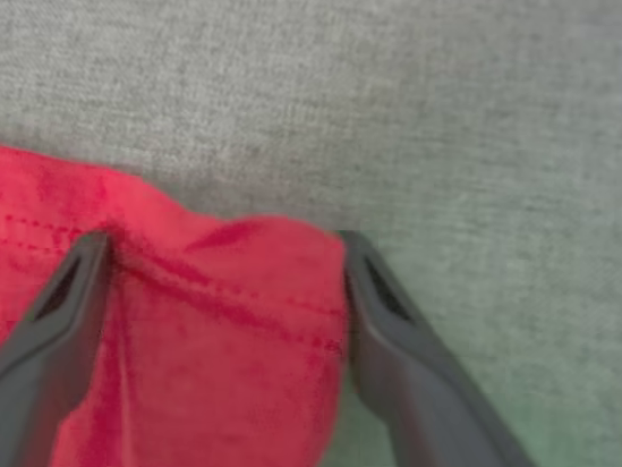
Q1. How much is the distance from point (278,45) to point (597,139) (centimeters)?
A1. Roughly 6.4cm.

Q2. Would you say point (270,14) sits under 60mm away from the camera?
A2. No.

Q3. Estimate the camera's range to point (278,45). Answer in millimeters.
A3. Roughly 117mm.

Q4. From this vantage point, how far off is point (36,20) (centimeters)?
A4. Roughly 11.8cm.

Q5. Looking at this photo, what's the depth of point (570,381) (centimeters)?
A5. Roughly 10.3cm.

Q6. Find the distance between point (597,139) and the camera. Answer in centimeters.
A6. Roughly 11.4cm.

